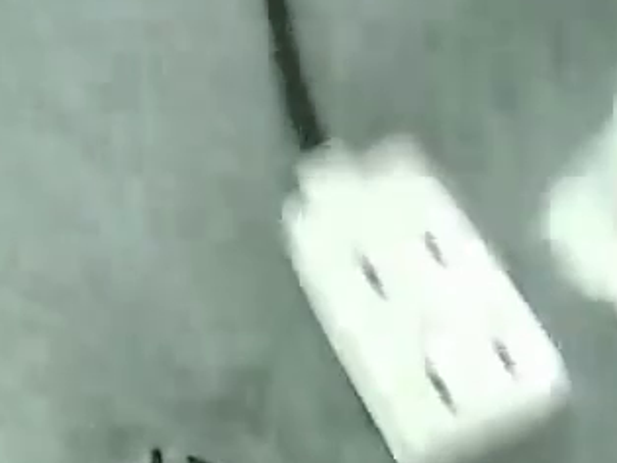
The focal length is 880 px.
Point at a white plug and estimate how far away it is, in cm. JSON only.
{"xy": [453, 363], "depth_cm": 14.4}
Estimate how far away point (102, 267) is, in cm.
17.4
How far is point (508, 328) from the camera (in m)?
0.145
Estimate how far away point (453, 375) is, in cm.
14.3
